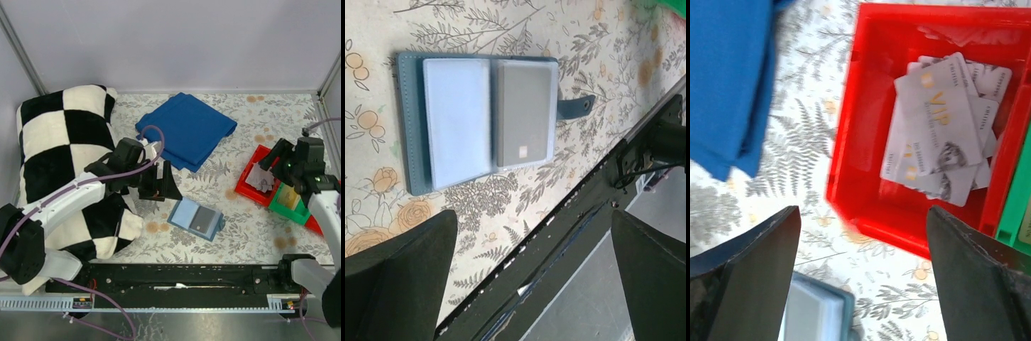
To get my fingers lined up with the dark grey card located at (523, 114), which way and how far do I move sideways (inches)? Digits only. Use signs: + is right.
-0.5
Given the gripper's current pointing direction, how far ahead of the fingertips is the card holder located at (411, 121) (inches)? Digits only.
3.2
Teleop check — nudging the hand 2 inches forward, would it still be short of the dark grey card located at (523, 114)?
Yes.
